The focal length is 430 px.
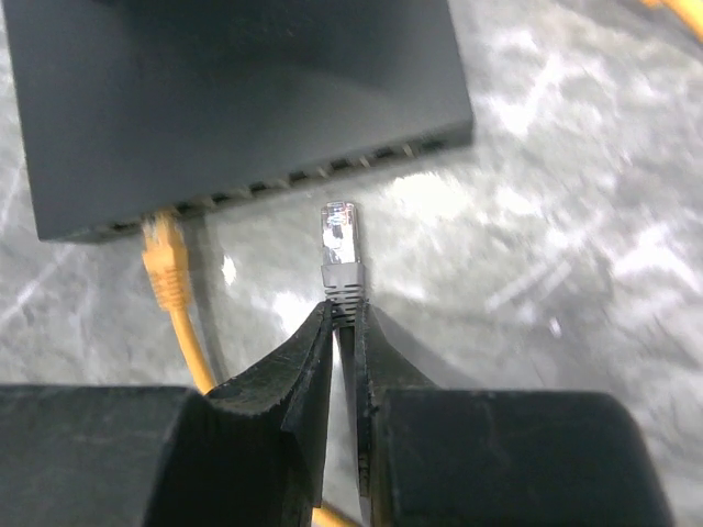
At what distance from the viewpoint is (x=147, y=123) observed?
14.7 centimetres

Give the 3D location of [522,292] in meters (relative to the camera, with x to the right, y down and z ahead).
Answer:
(0.054, 0.010, 0.143)

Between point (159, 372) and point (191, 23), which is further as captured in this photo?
point (159, 372)

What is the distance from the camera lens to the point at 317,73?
0.134 meters

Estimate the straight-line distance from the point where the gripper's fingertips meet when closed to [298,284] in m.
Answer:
0.023

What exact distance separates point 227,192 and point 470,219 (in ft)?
0.272

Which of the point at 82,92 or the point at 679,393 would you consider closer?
the point at 679,393

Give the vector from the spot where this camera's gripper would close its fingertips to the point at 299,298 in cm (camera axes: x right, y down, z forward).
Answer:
(-1.7, -0.5, 1.2)

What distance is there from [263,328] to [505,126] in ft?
0.370

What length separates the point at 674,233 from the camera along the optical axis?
133 mm

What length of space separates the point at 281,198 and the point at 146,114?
0.175 feet

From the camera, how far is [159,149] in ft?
0.479

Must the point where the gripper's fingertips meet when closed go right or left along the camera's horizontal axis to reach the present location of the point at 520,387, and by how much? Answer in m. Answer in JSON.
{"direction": "right", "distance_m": 0.059}

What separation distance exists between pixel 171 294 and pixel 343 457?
8.6cm

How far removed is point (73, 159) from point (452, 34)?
0.448ft

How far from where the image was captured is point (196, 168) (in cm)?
14.3

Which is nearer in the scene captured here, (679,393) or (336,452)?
(679,393)

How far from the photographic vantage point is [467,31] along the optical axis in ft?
0.487

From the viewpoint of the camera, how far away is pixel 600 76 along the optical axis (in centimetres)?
13.9

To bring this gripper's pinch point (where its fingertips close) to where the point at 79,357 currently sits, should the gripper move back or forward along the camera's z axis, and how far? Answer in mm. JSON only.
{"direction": "forward", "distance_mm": 34}

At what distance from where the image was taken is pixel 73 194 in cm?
15.4

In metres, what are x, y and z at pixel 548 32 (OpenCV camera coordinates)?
(0.063, -0.076, 0.143)

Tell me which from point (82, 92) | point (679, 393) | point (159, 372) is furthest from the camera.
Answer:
point (159, 372)

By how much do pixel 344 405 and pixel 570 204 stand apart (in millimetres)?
104

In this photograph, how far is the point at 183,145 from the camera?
14.4 cm

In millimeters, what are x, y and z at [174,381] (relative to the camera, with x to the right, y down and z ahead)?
(-74, 48, 172)

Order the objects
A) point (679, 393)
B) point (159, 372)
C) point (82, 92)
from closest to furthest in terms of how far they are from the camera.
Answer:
1. point (679, 393)
2. point (82, 92)
3. point (159, 372)
